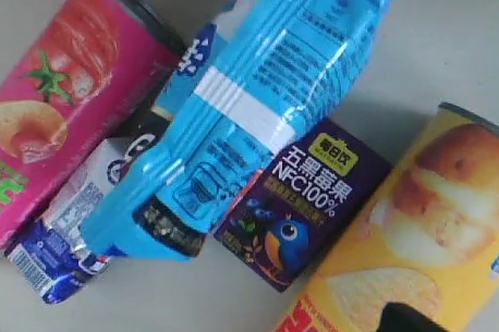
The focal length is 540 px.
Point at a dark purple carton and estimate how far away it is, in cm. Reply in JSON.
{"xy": [315, 186], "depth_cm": 27.9}
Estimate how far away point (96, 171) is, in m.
0.298
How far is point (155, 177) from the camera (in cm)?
18.3
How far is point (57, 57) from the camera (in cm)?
28.4
